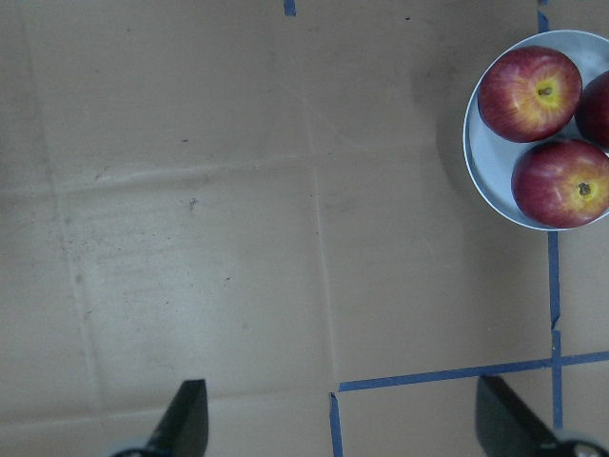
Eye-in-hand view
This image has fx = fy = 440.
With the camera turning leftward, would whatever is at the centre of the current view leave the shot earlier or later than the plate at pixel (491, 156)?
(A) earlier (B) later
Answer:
B
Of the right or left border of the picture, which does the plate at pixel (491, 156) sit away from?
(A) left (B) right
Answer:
A
